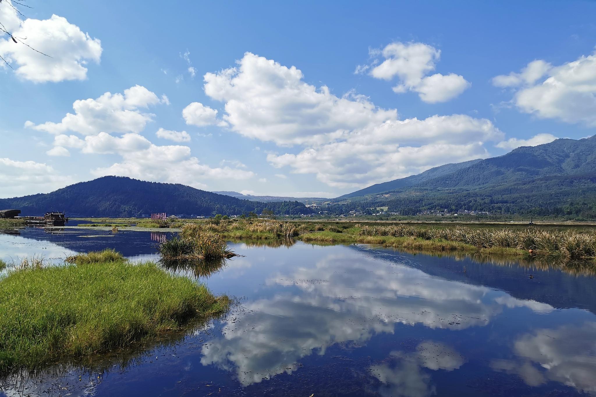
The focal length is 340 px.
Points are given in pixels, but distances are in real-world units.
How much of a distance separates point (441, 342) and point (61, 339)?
38.7 ft

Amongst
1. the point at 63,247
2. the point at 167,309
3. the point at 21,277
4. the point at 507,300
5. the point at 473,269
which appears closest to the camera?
the point at 167,309

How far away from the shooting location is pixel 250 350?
10.6 m

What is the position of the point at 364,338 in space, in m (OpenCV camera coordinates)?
(2.33, 4.94, 11.88)

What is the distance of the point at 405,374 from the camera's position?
931cm

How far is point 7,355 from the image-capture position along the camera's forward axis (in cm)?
834

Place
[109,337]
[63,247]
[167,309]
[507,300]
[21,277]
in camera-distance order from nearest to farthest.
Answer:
[109,337], [167,309], [21,277], [507,300], [63,247]

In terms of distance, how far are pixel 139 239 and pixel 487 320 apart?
46989mm

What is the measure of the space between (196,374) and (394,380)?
17.2ft

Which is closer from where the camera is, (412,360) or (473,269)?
(412,360)

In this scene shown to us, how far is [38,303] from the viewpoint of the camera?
35.4 feet

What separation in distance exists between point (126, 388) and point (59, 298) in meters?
5.65

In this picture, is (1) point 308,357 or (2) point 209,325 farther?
(2) point 209,325

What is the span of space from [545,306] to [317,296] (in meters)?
11.2

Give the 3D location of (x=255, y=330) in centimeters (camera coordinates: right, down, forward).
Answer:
(-154, 483, 1236)

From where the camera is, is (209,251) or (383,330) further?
(209,251)

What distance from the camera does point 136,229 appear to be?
7506cm

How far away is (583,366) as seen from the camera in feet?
33.4

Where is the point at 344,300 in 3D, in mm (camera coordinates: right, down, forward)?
(2326, 5141, 16875)

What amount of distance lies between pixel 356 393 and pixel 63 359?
25.4ft

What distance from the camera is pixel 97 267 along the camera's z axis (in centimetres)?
1850

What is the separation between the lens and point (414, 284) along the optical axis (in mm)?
20938

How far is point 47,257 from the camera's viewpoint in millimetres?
26031
